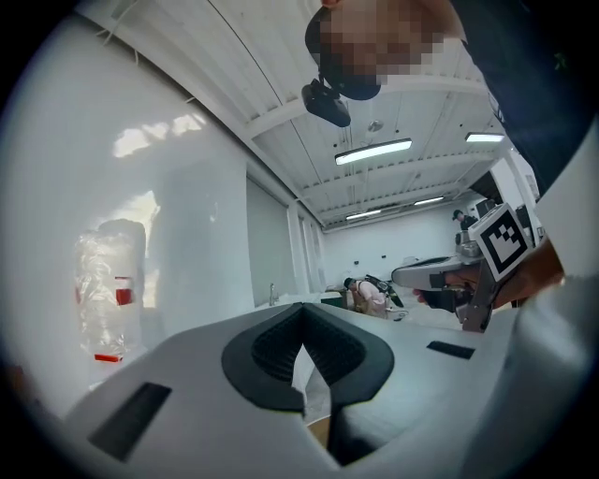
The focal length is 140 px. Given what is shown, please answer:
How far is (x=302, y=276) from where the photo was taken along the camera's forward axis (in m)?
2.824

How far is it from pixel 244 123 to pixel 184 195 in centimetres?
121.8

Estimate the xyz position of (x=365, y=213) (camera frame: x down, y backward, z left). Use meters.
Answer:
(-0.783, -4.297, -2.129)

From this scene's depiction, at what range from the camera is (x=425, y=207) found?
385.7 centimetres

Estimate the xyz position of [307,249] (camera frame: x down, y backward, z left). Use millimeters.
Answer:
(310, -3805, -214)

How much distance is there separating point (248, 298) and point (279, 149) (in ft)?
6.608

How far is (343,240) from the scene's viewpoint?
4.708 metres

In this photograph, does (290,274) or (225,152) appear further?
(290,274)

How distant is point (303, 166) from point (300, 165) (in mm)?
61

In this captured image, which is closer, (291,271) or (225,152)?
(225,152)

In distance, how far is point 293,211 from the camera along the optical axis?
312.1 cm

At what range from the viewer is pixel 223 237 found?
111.9 cm

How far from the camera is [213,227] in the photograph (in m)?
1.042

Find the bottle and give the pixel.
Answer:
(110, 291)

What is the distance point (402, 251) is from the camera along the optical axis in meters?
4.095

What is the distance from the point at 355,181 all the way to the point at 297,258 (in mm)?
2030

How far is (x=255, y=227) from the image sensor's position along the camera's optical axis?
1849 mm
